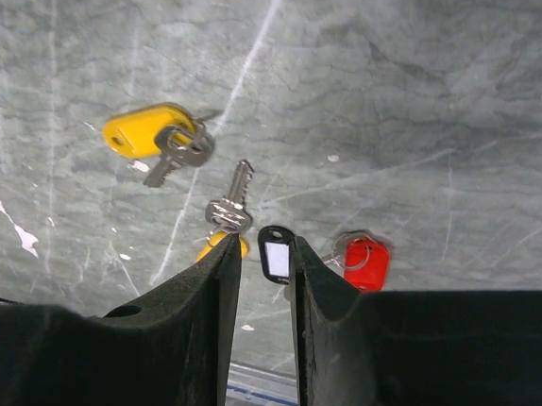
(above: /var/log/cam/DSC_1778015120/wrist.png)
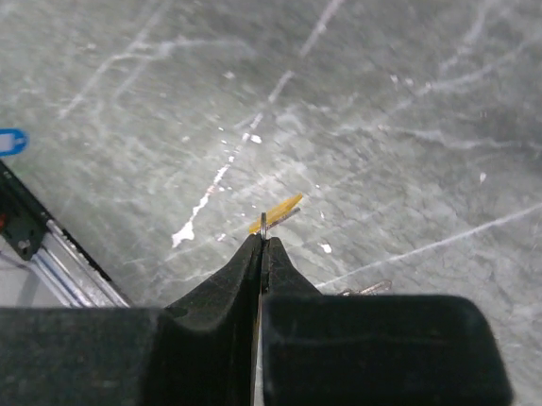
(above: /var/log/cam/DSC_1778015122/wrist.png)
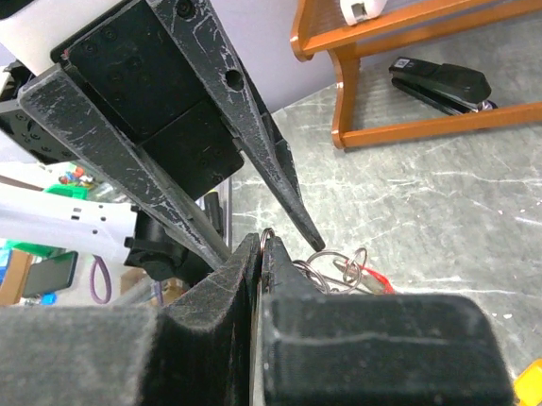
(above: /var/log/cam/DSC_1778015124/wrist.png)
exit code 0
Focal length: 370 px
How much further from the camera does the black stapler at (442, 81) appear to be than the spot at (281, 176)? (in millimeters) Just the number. 266
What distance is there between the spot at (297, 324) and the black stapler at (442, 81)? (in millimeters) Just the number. 467
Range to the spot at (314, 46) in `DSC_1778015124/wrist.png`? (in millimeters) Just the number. 421
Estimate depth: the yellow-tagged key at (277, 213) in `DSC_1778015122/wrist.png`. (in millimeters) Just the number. 327
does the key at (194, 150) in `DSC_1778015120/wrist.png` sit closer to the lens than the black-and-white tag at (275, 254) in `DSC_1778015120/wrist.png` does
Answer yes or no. Yes.
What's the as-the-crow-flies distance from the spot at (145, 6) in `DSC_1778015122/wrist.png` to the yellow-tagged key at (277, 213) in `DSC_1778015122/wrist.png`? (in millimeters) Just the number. 226
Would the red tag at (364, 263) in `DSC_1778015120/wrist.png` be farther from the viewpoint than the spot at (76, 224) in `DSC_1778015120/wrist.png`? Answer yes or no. No.
